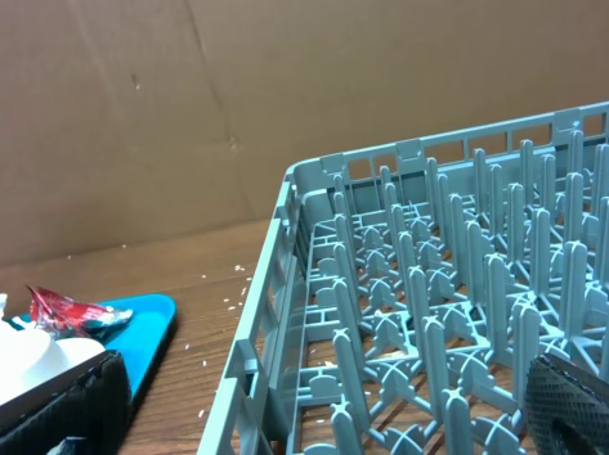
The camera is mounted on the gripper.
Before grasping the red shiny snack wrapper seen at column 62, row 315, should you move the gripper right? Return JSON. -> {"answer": false}
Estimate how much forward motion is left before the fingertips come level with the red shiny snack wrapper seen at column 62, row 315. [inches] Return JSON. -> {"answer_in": 11.0}
